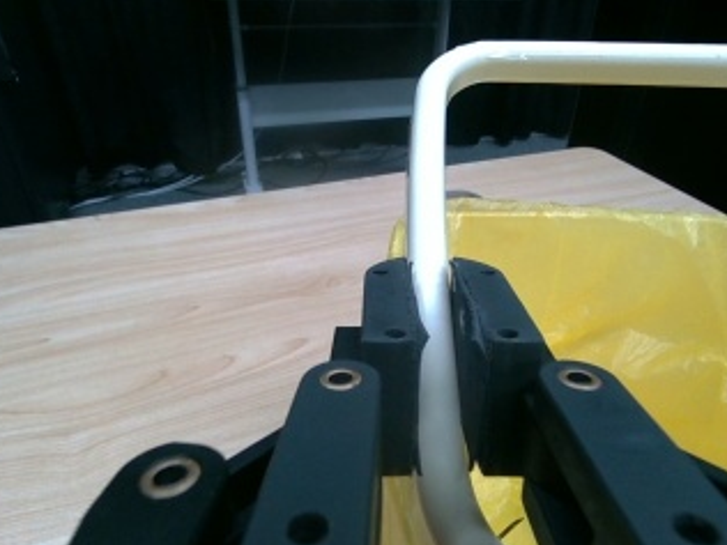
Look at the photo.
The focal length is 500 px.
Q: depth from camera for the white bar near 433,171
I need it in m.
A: 0.13 m
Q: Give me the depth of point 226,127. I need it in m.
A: 1.93 m
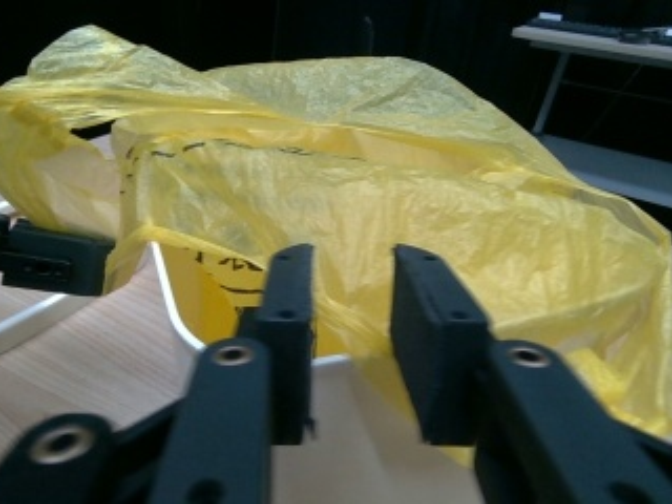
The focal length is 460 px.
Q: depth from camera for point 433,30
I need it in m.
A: 1.95 m
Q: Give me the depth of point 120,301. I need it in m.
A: 0.32 m
